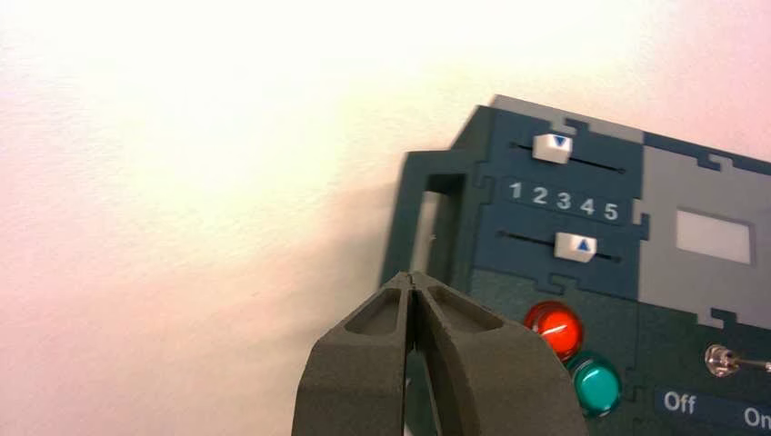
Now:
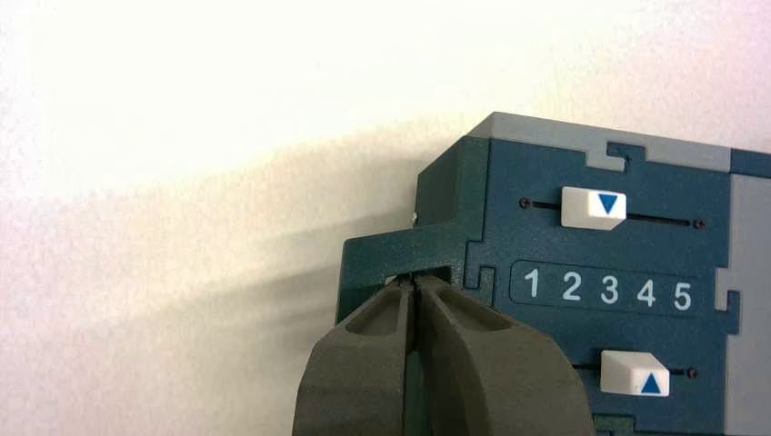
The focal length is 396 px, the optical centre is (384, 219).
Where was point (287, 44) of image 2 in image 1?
[329, 22]
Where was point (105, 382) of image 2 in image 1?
[200, 223]
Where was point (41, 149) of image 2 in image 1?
[169, 77]
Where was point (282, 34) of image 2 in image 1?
[325, 16]
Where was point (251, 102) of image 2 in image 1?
[304, 54]
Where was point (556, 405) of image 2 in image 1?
on the gripper
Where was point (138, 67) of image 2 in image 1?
[233, 32]
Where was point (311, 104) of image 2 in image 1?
[343, 57]
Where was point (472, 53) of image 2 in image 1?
[451, 30]
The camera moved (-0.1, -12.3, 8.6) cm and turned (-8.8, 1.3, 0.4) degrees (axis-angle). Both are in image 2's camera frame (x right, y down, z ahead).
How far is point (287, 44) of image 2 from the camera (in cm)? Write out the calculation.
Same point in image 1: (329, 22)
Lens distortion: small
Corrected for the turn = (329, 22) rotated by (8.8, -1.3, -0.4) degrees = (312, -61)
Disparity in y = -61 − 44 = -105 px
Pixels from centre = -61 − 219 = -280 px
Depth = (focal length × move down − pixels from centre × move ahead) / disparity = (396 × (-12.3) − (-280) × 8.6) / (-105) = (-4870.8 − (-2408)) / (-105) = -2462.8 / (-105) = 23.5 cm
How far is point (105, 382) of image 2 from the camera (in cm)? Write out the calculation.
Same point in image 1: (200, 223)
Lens distortion: small
Corrected for the turn = (200, 223) rotated by (8.8, -1.3, -0.4) degrees = (187, 163)
Disparity in y = 163 − 382 = -219 px
Pixels from centre = 163 − 219 = -56 px
Depth = (focal length × move down − pixels from centre × move ahead) / disparity = (396 × (-12.3) − (-56) × 8.6) / (-219) = (-4870.8 − (-481.6)) / (-219) = -4389.2 / (-219) = 20.0 cm
